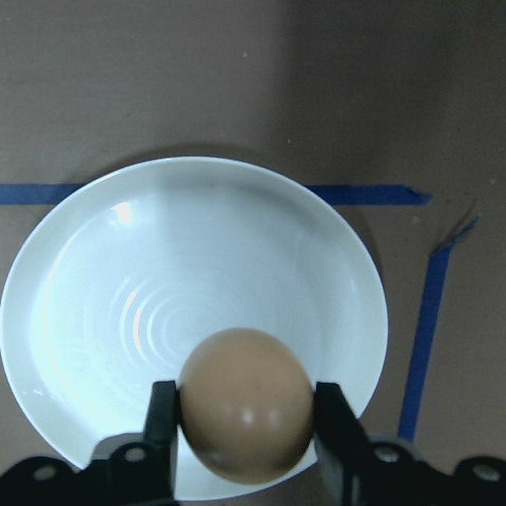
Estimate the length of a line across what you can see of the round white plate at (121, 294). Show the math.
True span ≈ 17.6 cm
Opposite edges: (0, 336), (373, 265)
Apparent span = √((373 − 0)² + (336 − 265)²) = 380 px
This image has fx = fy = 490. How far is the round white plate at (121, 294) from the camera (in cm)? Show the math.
Distance = focal length × true span ÷ apparent span = 490 × 17.6 ÷ 380 = 22.7 cm
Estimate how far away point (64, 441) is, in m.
0.254
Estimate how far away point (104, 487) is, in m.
0.100
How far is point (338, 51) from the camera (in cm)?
20.8
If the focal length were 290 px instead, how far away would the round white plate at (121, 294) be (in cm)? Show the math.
Distance = focal length × true span ÷ apparent span = 290 × 17.6 ÷ 380 = 13.4 cm
